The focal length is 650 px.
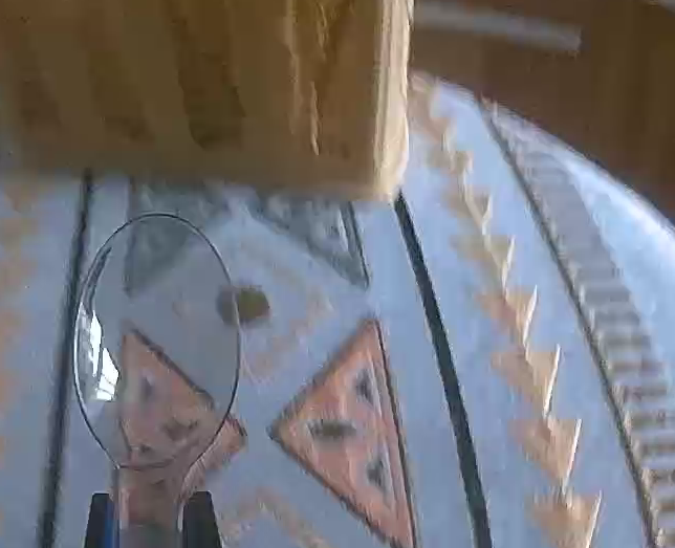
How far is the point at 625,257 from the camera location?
0.848ft

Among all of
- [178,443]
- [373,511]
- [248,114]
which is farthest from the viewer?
[248,114]

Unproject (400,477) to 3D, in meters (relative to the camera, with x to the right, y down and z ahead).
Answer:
(0.021, 0.061, 0.191)

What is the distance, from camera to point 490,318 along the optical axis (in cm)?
23.3

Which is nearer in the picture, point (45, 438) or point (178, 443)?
point (178, 443)

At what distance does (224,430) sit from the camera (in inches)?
7.76

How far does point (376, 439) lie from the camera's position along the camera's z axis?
199mm

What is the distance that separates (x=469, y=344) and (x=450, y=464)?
0.046 m

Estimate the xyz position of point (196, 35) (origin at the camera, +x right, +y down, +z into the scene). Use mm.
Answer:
(-49, -92, 231)

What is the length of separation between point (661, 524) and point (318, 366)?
0.131 m

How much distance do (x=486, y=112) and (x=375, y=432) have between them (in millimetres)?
186

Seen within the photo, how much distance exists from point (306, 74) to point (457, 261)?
0.090m

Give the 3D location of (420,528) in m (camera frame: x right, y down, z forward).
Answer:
(0.028, 0.073, 0.180)

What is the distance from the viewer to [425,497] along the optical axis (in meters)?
0.187

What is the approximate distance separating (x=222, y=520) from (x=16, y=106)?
21.6 centimetres

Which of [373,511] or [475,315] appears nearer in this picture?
[373,511]

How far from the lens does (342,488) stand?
187 millimetres

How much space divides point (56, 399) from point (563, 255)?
203 millimetres

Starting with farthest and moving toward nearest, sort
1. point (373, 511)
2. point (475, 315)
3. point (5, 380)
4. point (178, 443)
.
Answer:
point (475, 315) → point (5, 380) → point (373, 511) → point (178, 443)

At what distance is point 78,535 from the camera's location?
17.0cm

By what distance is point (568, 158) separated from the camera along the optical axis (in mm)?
297

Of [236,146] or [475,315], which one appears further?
[236,146]

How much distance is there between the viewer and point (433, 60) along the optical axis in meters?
0.406
